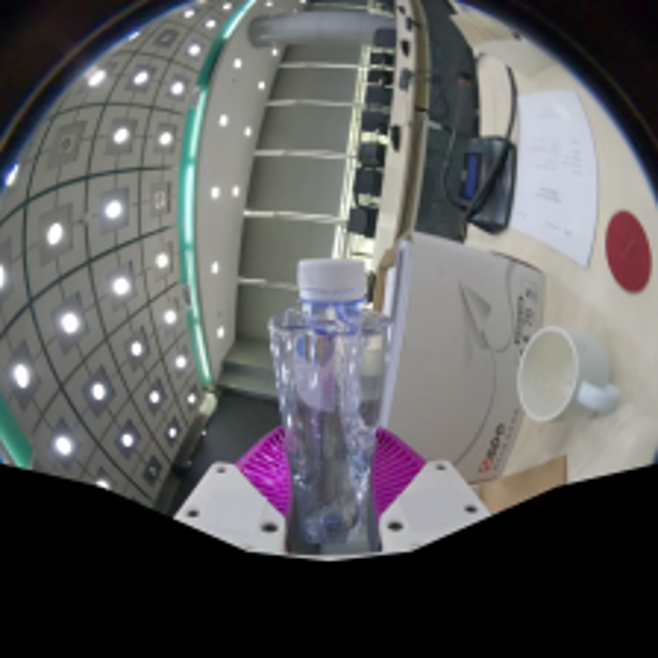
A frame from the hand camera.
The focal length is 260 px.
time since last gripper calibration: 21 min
[request] Depth of pixel [515, 468] from the viewer? Reply in plain English.
[reply] Measured from the camera, pixel [515, 468] is 25 cm away.
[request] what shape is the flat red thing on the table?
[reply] round, like a disc
[request] How far does pixel [312, 224] lie from the point of view of this shot? Reply in plain English.
[reply] By my estimate, pixel [312, 224] is 473 cm from the camera.
[request] Is the camera closer to the spot at [456, 348] than to the green light strip at [189, 215]?
[reply] Yes
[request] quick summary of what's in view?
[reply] A gripper with magenta ribbed pads has a clear container with a white cap in front of it, next to a table holding a cardboard box, a mug and some paper, with a ceiling full of lights on the other side.
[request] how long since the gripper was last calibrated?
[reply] It was last calibrated 21 min ago.
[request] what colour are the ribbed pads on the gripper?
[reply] They're magenta.
